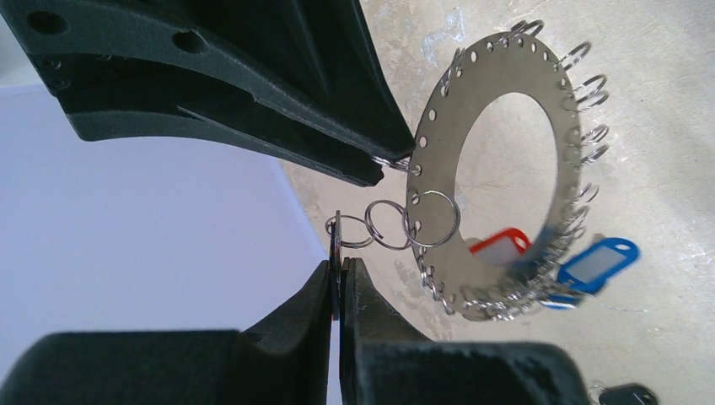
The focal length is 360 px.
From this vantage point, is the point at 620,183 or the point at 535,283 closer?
the point at 535,283

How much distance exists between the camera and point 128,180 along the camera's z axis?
625 mm

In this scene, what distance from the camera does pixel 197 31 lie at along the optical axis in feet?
0.33

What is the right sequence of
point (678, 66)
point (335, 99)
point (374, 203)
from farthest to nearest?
1. point (374, 203)
2. point (678, 66)
3. point (335, 99)

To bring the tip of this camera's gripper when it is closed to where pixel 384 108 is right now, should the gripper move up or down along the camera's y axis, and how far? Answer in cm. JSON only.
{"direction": "up", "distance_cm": 6.0}

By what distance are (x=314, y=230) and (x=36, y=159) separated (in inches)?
18.29

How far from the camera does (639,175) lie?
25.3 centimetres

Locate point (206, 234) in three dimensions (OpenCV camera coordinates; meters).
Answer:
(-0.278, 0.052, 0.643)

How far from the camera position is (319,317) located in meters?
0.09

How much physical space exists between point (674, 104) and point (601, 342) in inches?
7.98

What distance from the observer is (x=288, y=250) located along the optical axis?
69.7 centimetres

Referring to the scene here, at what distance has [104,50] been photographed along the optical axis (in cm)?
10.3

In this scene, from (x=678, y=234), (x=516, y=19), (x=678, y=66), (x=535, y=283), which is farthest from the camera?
(x=516, y=19)

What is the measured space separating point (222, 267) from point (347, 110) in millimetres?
578

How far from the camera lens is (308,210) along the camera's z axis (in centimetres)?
68.4

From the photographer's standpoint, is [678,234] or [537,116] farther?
[537,116]

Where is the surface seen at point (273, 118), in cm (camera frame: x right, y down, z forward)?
(-3.6, -3.5, 14.6)

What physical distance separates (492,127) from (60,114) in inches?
28.04

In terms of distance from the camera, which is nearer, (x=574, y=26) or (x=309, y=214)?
(x=574, y=26)

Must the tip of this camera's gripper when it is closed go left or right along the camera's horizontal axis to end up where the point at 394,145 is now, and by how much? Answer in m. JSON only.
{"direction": "right", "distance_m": 0.019}

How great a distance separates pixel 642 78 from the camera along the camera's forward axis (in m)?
0.24

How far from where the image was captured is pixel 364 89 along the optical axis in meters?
0.13

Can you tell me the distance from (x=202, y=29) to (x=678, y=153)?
0.28 m

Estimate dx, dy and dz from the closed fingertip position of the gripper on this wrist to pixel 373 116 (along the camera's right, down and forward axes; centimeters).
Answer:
(1.2, -5.6, -1.9)

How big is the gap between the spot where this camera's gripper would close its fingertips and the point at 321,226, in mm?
519

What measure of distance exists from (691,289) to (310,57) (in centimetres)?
29.9

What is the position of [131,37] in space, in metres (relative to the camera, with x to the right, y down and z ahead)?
(-0.065, -0.047, 0.100)
